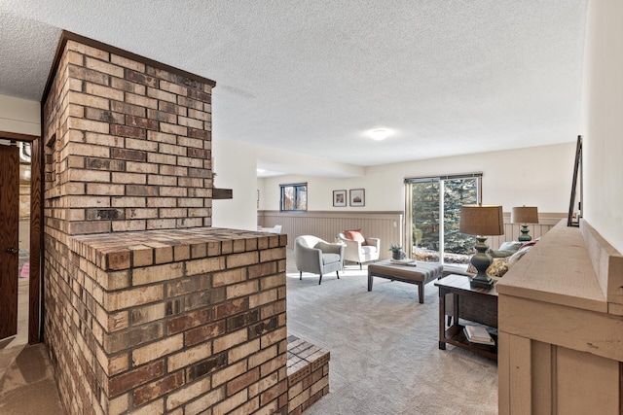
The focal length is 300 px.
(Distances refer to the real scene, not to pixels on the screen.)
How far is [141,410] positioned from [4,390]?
1860mm

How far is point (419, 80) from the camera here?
7.87ft

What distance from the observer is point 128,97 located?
1852 mm

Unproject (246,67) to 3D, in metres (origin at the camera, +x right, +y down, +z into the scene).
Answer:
(-0.47, -1.02, 2.19)

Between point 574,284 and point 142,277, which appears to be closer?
point 574,284

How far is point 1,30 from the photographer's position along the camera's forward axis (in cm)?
164

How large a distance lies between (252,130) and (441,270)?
3.41m

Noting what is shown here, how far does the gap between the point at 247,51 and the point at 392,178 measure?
213 inches

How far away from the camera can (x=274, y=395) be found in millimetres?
1600

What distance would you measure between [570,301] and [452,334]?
8.25 ft

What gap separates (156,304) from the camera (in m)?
1.14

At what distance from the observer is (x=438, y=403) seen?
76.7 inches

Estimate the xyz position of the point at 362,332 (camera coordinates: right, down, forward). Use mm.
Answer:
(515, 1265, 3021)

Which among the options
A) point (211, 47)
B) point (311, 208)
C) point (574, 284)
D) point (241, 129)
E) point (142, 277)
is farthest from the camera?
point (311, 208)

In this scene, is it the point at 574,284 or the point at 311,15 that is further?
the point at 311,15

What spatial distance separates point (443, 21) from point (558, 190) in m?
4.57

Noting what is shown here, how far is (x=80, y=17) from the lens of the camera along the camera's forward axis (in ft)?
5.11

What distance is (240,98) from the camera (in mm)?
2820

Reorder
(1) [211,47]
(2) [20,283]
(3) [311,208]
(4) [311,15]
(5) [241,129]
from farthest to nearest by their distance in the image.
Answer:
(3) [311,208]
(2) [20,283]
(5) [241,129]
(1) [211,47]
(4) [311,15]

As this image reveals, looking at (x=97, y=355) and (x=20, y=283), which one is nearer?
(x=97, y=355)

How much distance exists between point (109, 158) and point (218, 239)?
950mm

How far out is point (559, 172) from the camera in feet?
15.7

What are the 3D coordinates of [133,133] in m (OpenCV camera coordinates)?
(-1.10, -0.46, 1.86)
